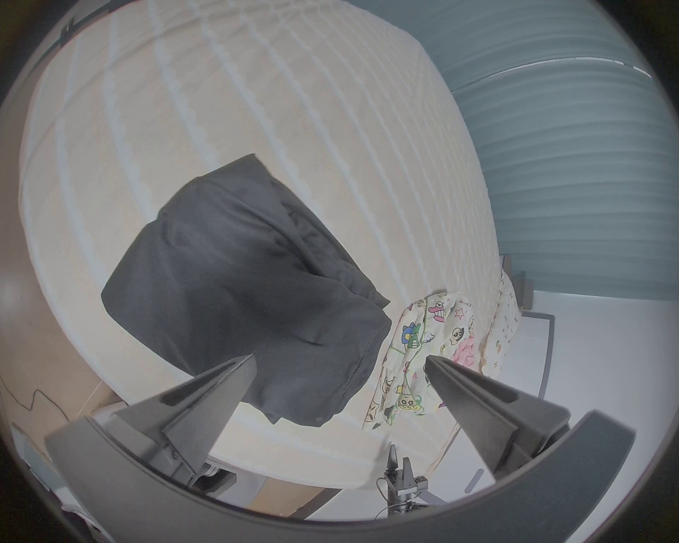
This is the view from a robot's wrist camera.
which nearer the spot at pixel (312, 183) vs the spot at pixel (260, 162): the spot at pixel (260, 162)
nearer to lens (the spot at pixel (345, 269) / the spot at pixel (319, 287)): the spot at pixel (319, 287)
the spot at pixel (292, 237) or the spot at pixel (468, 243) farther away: the spot at pixel (468, 243)
